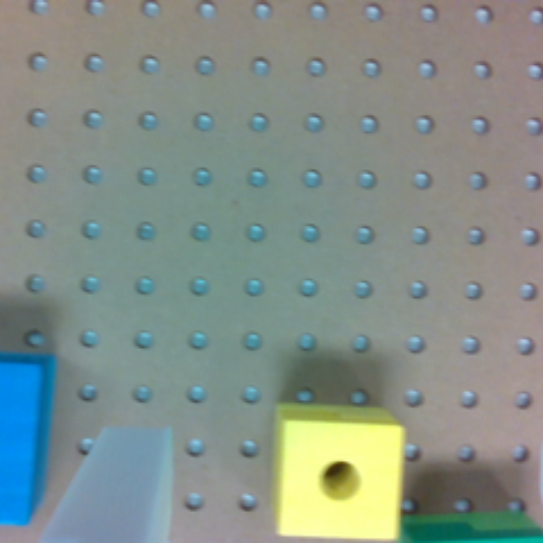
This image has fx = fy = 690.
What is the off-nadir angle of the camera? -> 6 deg
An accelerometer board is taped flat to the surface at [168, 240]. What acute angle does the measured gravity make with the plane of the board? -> 90 deg
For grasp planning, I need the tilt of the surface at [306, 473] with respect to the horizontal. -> 2 deg
